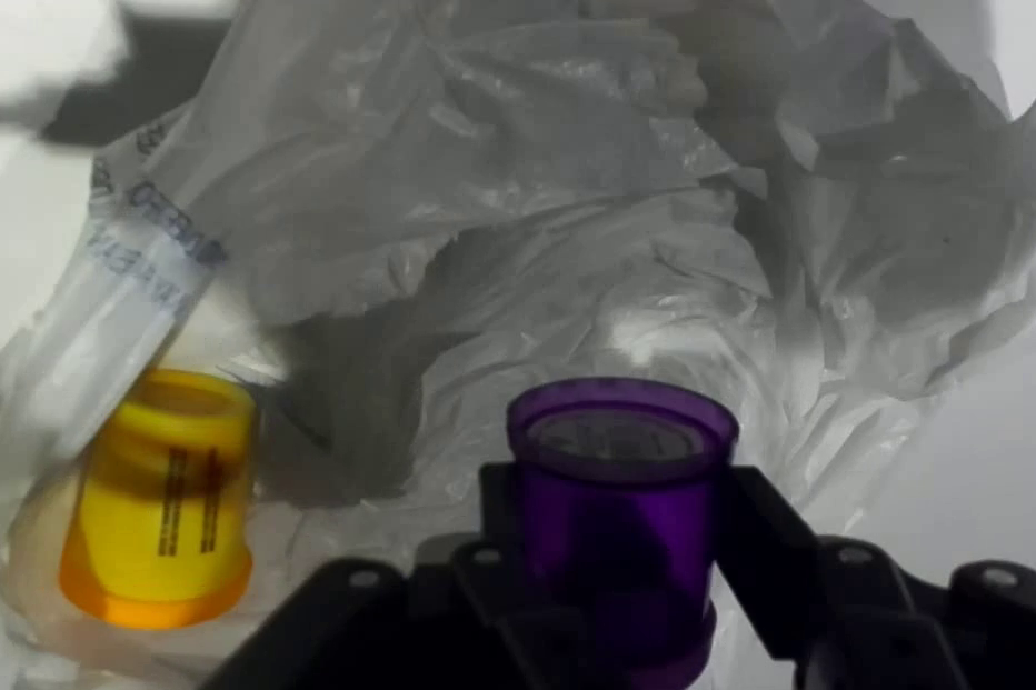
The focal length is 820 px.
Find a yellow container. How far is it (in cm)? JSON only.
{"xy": [157, 562], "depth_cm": 20.7}
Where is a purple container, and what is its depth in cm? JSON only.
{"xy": [621, 440], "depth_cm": 17.2}
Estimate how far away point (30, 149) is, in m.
0.195
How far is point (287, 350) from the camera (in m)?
0.233
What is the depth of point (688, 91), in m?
0.208
